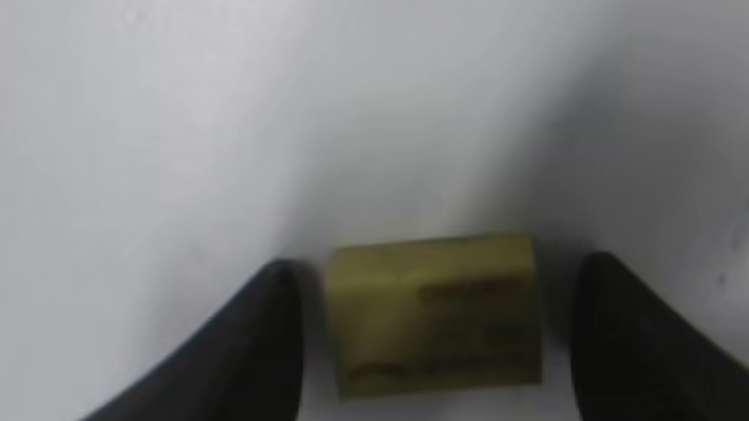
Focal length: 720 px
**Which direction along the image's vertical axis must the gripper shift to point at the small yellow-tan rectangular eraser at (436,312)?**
Up.

